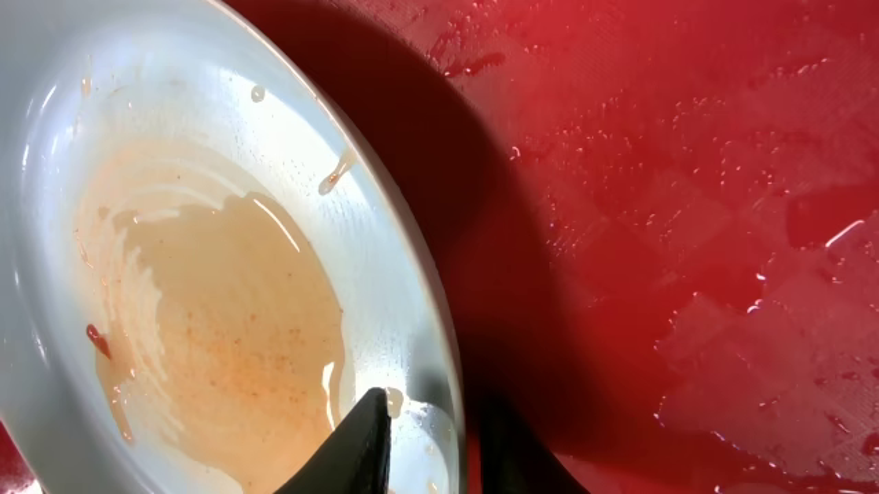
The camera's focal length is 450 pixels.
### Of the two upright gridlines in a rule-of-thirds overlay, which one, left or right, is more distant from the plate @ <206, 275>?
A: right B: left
A

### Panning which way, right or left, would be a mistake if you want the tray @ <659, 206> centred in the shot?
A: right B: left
B

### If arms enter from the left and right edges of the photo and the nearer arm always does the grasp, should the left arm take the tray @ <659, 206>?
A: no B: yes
A

